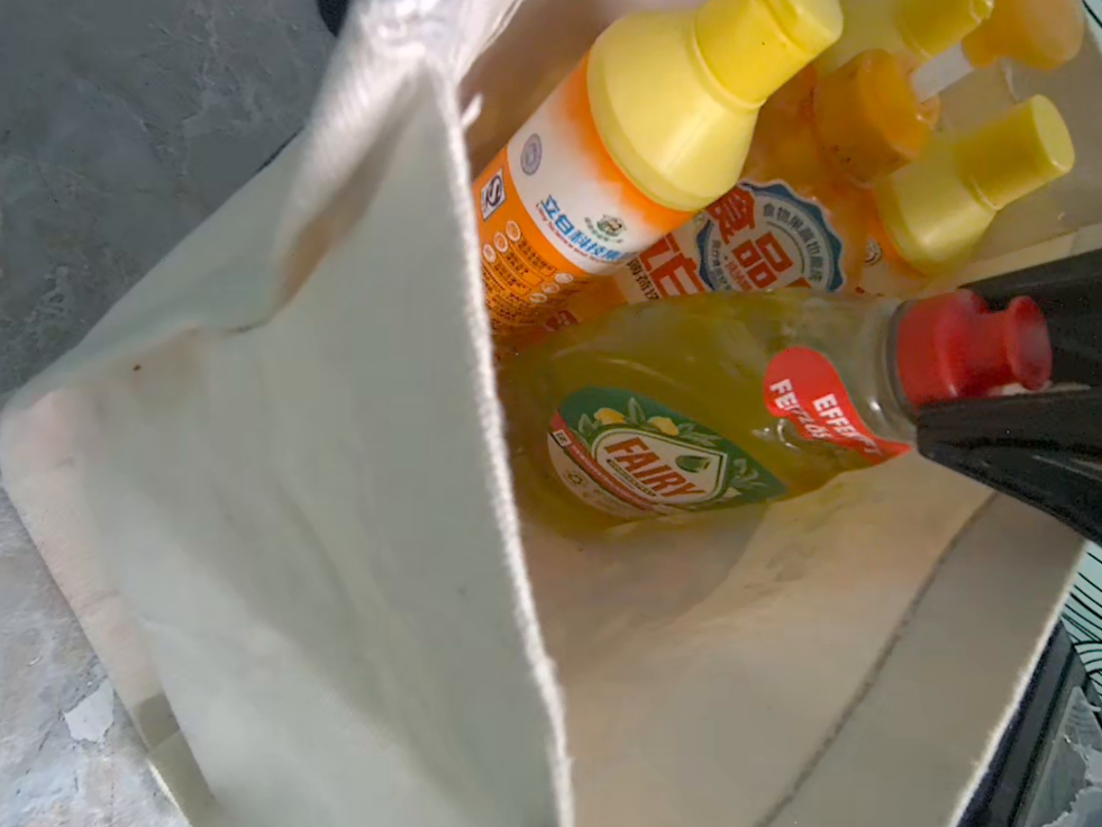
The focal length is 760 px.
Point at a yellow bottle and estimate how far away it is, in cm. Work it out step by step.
Position in the image: (633, 145)
Edges: (585, 57), (702, 208)
Size in pixels = √((702 − 585)² + (208 − 57)²) = 191 px
Real size ≈ 5.2 cm
Distance from the camera = focal length × real size / size in pixels = 760 × 5.2 / 191 = 20.7 cm
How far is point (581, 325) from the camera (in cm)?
27.9
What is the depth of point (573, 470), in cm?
28.7
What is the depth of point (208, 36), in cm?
35.4
